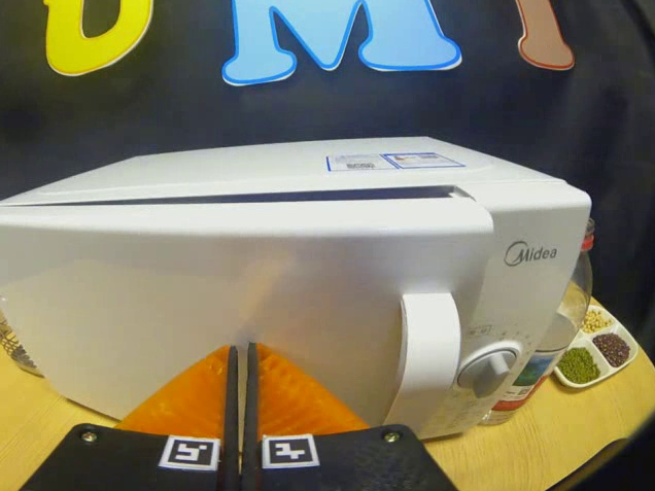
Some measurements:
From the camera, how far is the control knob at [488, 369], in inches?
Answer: Approximately 6.4 inches.
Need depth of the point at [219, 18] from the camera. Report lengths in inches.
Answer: Approximately 14.9 inches.
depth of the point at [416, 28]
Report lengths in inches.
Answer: Approximately 14.6 inches.
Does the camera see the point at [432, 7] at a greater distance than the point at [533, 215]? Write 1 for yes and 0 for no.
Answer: 1
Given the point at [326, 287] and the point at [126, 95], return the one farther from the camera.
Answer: The point at [126, 95].
